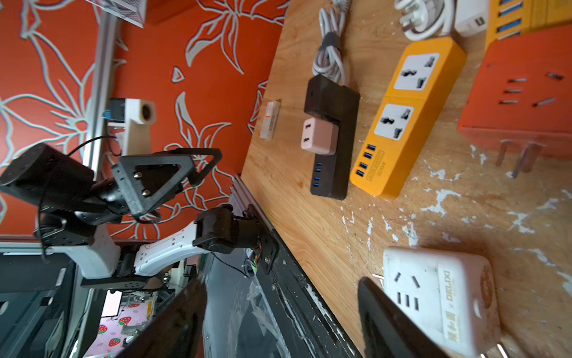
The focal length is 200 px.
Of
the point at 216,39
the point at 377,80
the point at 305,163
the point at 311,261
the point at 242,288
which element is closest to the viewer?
the point at 377,80

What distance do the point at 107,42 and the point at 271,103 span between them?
424 millimetres

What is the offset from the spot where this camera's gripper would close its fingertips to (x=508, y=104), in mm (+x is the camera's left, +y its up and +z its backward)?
(-143, 92, -30)

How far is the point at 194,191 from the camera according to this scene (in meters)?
0.728

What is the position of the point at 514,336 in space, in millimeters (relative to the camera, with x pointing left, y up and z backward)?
(-168, -108, -144)

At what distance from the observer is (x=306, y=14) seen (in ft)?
1.660

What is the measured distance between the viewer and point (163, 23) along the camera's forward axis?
21.56 inches

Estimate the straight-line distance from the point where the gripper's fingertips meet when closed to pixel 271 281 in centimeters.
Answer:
36.6

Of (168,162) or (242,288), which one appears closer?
(168,162)

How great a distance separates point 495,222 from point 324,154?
0.180 meters

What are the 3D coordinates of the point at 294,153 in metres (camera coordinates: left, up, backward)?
(-0.032, 0.044, -0.436)

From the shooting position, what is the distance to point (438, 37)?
210 millimetres

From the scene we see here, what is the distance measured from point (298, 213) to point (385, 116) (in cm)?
22.2

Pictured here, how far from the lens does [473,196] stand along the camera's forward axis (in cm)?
17.5

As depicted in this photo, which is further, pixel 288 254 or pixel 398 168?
pixel 288 254

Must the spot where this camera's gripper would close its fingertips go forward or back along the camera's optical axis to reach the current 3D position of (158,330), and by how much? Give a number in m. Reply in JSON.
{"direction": "back", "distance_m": 0.029}

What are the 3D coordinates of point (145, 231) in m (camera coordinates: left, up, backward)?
(0.473, -0.187, -0.701)

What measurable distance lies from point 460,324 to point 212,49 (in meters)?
0.738

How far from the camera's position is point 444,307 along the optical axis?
135mm

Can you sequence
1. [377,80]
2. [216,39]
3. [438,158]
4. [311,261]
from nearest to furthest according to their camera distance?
[438,158] → [377,80] → [311,261] → [216,39]

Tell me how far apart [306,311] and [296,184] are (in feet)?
0.679

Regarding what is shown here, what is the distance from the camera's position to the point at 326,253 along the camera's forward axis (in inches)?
12.12

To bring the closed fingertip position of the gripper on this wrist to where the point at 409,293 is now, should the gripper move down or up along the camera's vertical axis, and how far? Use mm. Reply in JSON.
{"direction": "down", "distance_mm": 34}

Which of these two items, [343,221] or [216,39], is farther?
[216,39]

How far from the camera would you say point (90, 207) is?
0.280m

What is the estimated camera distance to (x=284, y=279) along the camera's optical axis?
39.0 centimetres

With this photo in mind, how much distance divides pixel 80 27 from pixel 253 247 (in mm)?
637
